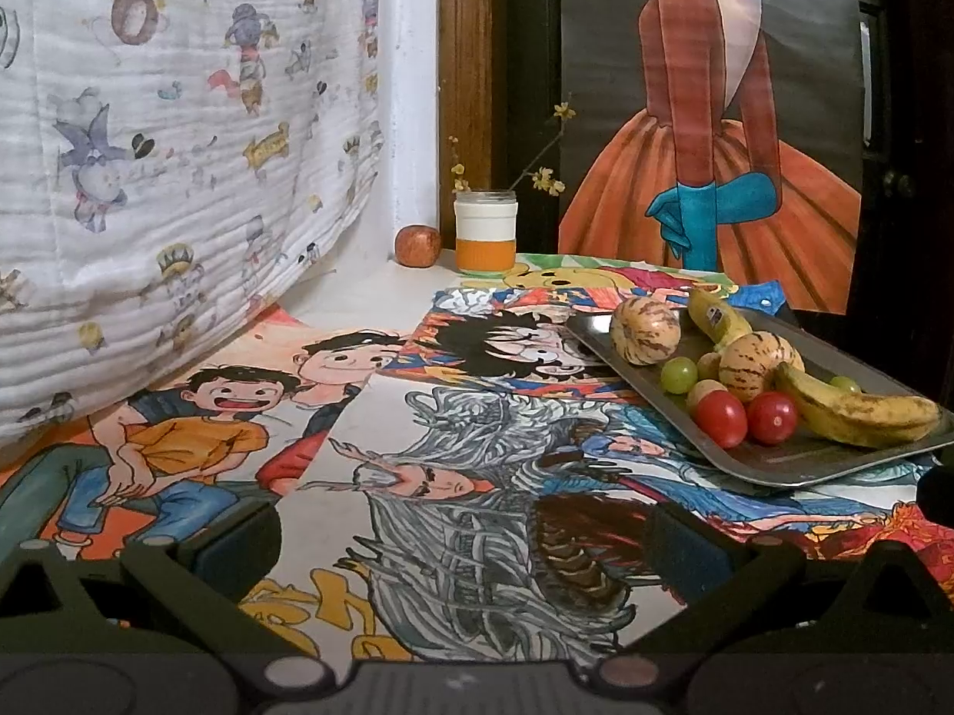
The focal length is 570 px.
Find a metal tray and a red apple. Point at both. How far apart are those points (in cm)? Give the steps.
Metal tray: at (842, 463), depth: about 24.4 cm
Red apple: at (419, 245), depth: about 76.8 cm
Gap across the image: about 33.3 cm
Depth gap = 76.8 - 24.4 = 52.4 cm
Total distance = sqrt(gap across the image^2 + depth gap^2) = sqrt(33.3^2 + 52.4^2) = 62.1 cm
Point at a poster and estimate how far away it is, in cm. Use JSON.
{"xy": [711, 67], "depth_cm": 86.0}
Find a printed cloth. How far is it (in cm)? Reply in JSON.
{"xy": [73, 105], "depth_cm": 21.3}
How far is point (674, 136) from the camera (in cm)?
91.9
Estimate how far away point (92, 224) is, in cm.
24.2
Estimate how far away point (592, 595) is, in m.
0.17
